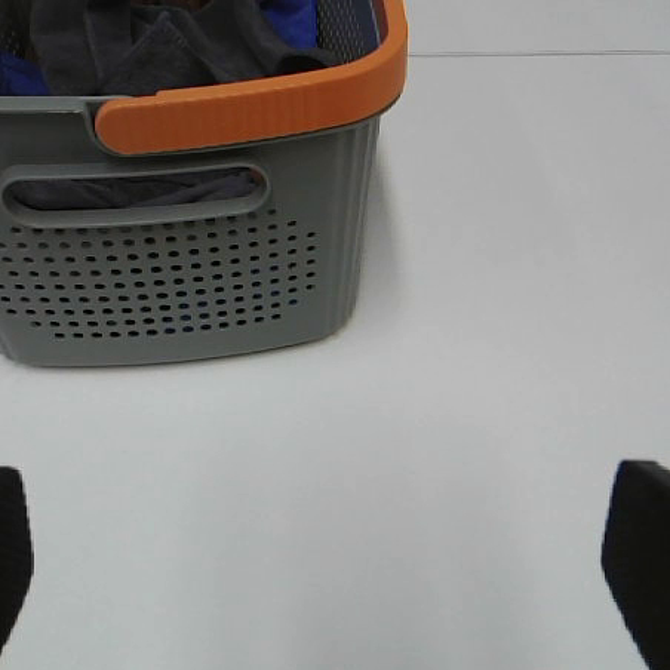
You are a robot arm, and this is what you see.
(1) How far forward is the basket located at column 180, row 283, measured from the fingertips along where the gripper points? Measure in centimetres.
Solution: Approx. 27.2cm.
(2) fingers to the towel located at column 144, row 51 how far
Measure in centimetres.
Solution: Approx. 40.7cm.
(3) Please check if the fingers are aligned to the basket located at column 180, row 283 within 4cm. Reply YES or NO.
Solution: NO.
